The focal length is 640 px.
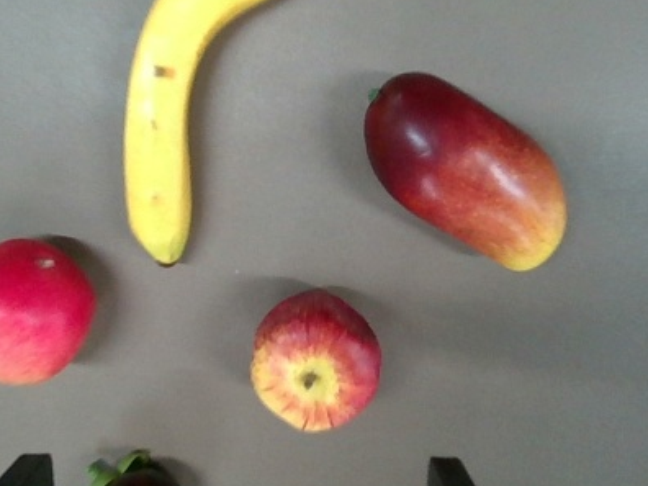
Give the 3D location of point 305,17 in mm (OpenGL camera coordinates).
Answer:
(-11, 124, -348)

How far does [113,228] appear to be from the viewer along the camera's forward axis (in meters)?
0.37

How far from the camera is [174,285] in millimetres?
381

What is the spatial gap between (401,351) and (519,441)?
9.4 centimetres

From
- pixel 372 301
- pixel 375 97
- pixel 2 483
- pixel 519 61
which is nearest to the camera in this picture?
pixel 2 483

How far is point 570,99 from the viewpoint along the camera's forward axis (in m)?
0.35

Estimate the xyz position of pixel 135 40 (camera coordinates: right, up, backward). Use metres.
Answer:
(-0.107, 0.114, -0.352)

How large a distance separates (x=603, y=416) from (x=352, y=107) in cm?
23.9

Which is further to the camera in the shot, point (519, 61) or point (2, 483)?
point (519, 61)

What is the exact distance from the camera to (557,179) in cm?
32.8

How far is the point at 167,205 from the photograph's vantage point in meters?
0.34

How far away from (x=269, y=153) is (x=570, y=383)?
22.6 cm

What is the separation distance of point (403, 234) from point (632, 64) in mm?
151

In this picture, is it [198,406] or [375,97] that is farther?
[198,406]

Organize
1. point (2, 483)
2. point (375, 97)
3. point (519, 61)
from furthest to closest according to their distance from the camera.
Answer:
point (519, 61) → point (375, 97) → point (2, 483)

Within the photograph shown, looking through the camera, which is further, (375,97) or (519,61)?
(519,61)

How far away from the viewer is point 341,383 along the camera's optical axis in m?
0.32

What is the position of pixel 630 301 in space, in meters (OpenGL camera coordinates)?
(0.177, -0.034, -0.377)

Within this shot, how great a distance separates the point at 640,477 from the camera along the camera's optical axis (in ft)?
1.31

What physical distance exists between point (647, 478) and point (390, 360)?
17.5 centimetres

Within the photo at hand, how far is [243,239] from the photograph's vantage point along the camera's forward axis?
37.5cm

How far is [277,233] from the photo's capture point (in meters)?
0.37

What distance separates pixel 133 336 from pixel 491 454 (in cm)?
23.5
